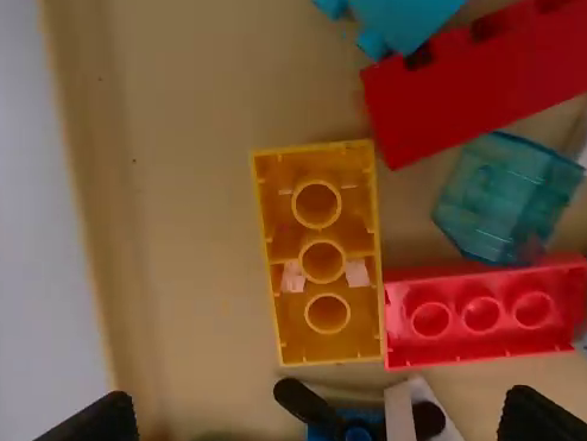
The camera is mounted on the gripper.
Operator: Is it the case that the orange-yellow brick @ [361, 244] is closer to the camera than point [105, 276]? (yes/no)
Robot: Yes.
Operator: For my depth test, please say which of point [525, 146] and point [417, 176] is the farther object.
Robot: Point [417, 176].
Operator: I want to know how far point [320, 353] is from the camera. Roughly is fine. Spell it out.
Robot: One hundred forty-five millimetres.
Operator: Find the real distance, not the image one, between the red brick @ [486, 315] and the orange-yellow brick @ [361, 244]. Roughly is fine. Spell it out.
Robot: Fifty-two millimetres.
Operator: Calculate the distance from point [525, 146] to point [100, 144]. Roughly is fine. Spell it out.
Robot: One hundred twenty-eight millimetres.
Operator: Find the distance between point [228, 243] and point [320, 353]. Roughly is fine. Spell it out.
Robot: Forty-nine millimetres.
